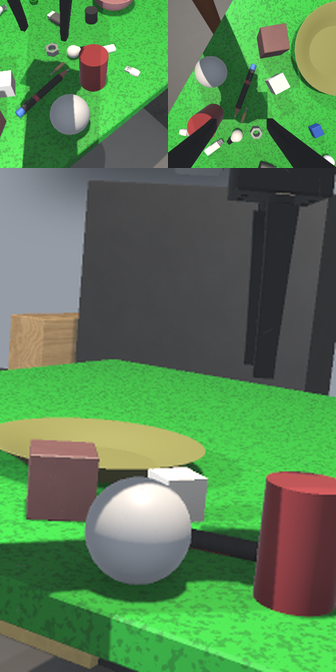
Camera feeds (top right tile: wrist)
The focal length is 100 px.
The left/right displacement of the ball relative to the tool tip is 5.7 centimeters left.
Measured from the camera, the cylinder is 18.5 centimeters away.
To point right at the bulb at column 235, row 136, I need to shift 1.3 centimeters left and 7.6 centimeters down.
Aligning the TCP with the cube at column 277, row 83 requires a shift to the right.
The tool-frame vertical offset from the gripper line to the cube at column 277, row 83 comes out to 4.7 centimeters up.
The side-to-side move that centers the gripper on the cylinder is 6.6 centimeters left.
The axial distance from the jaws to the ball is 6.7 centimeters.
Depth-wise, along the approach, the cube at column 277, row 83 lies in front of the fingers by 9.8 centimeters.
